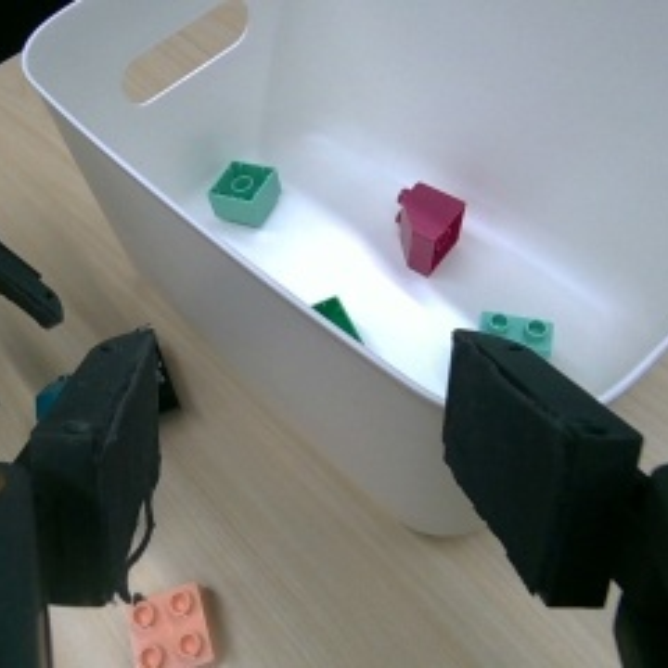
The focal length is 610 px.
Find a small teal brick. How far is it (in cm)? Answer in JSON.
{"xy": [243, 193], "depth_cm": 36.0}
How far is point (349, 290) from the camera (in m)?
0.335
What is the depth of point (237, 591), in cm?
26.6
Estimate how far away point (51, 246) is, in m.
0.390
